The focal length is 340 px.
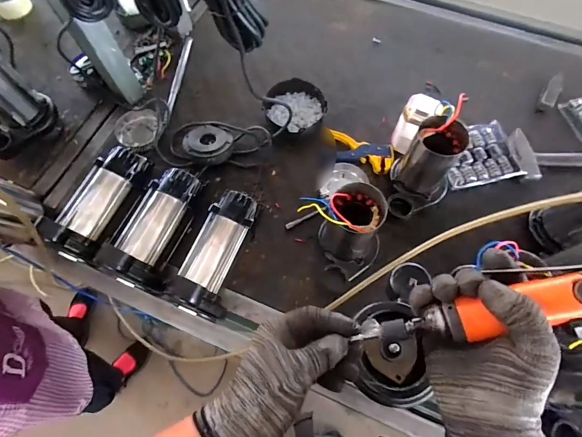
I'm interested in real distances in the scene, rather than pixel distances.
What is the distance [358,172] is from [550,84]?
0.551 metres

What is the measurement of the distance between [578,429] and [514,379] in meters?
0.475

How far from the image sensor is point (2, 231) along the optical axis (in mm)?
646

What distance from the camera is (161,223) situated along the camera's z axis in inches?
25.90

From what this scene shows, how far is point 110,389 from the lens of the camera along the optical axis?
3.536ft

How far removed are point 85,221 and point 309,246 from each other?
43.0cm

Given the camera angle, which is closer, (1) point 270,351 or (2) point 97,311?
(1) point 270,351

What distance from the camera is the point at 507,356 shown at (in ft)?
0.840

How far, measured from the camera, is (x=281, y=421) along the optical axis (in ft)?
0.945

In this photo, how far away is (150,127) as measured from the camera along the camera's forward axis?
838 millimetres

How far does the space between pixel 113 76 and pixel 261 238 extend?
47.5 centimetres

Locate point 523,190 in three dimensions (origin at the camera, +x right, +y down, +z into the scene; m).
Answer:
(0.488, -0.060, 0.726)

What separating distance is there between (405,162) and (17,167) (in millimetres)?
835

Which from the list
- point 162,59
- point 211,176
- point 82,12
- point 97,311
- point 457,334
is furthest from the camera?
point 97,311

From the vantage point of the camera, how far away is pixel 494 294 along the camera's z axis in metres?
0.264

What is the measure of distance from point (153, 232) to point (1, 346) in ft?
1.114

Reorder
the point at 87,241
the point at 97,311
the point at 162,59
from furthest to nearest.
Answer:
the point at 97,311
the point at 162,59
the point at 87,241

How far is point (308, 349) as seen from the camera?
0.313 metres

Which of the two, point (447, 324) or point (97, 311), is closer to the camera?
point (447, 324)

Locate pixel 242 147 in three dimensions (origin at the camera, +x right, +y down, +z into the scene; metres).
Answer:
(-0.113, -0.163, 0.794)

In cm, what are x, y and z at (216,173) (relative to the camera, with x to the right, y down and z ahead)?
(-17.0, -10.1, 78.3)

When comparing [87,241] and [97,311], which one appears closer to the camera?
[87,241]

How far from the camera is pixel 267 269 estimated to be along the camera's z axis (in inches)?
27.33
